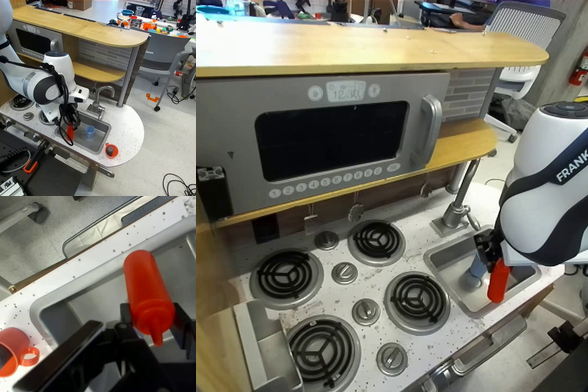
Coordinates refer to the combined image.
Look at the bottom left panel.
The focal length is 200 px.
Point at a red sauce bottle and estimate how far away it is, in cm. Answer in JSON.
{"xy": [144, 280], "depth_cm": 16.8}
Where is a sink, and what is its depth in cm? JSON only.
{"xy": [185, 275], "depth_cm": 28.9}
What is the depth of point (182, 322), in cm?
14.1
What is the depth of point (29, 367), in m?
0.303
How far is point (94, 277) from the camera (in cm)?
24.0
